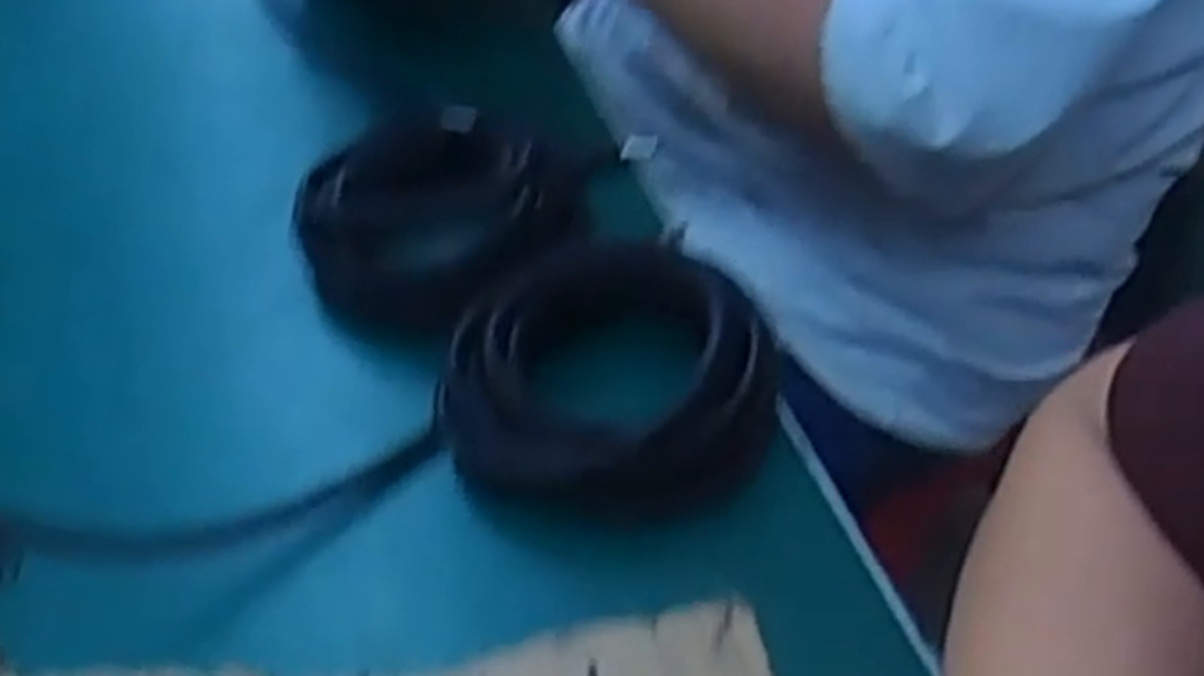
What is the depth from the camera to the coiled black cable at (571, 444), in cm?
48.0
